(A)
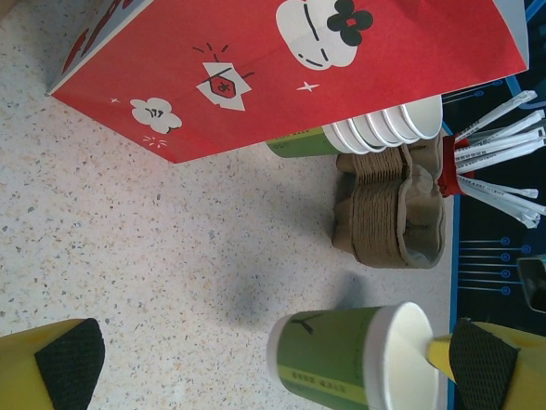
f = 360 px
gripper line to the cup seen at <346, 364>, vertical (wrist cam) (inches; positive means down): 5.0
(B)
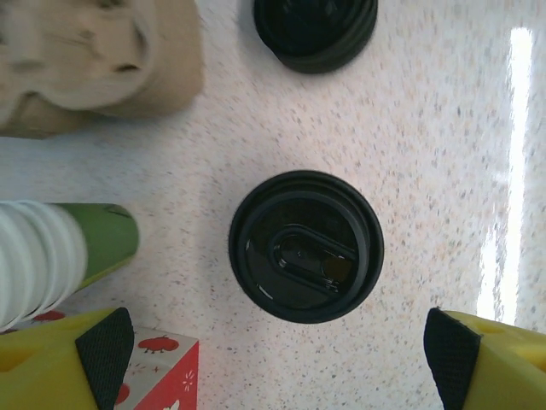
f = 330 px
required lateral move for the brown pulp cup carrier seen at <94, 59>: left
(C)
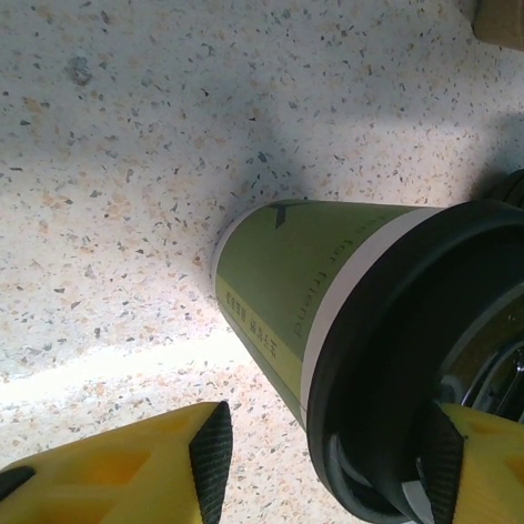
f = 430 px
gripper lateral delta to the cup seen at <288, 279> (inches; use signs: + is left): 0.4
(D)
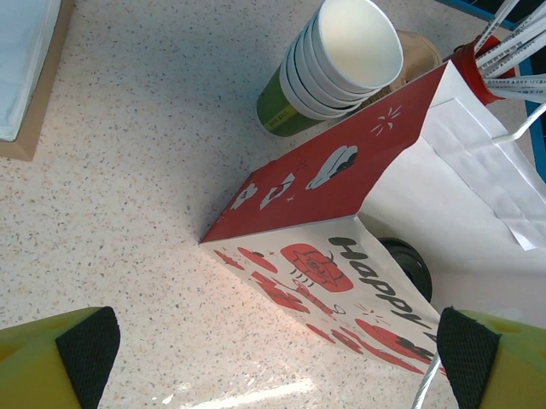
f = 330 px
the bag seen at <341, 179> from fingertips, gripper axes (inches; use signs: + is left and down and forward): (-1.3, -0.2, 3.7)
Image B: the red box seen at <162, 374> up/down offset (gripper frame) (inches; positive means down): 7.2
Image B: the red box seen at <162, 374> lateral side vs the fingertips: left
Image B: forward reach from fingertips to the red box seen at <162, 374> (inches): 4.5
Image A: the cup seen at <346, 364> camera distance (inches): 9.3
